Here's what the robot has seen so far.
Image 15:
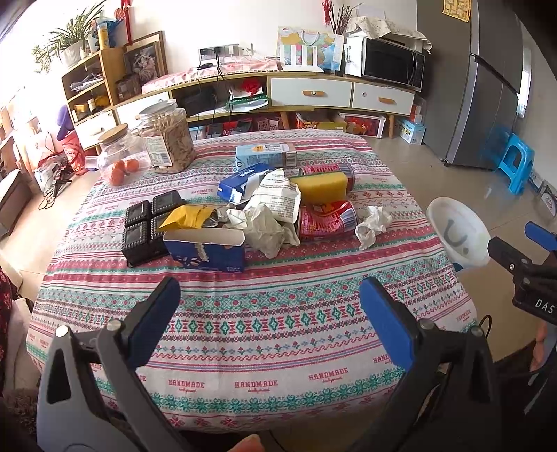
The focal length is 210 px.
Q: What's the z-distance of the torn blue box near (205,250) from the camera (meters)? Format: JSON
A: {"result_m": 0.232}
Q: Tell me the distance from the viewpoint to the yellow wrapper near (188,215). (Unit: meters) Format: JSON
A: {"result_m": 0.234}
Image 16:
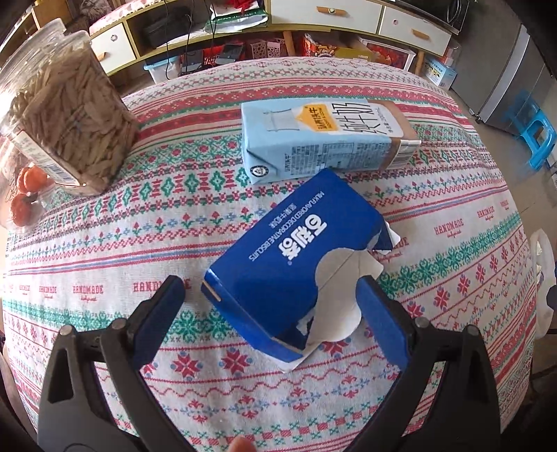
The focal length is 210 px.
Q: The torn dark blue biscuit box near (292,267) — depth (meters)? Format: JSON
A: {"result_m": 0.096}
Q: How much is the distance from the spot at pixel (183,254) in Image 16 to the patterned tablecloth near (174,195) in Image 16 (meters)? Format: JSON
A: {"result_m": 0.042}
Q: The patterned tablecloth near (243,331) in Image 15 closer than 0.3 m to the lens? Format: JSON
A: {"result": true}
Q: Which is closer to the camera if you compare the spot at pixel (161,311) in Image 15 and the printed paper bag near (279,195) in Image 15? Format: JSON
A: {"result": "spot at pixel (161,311) in Image 15"}
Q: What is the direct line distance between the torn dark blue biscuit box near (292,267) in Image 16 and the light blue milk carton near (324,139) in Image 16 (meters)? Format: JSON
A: {"result_m": 0.070}
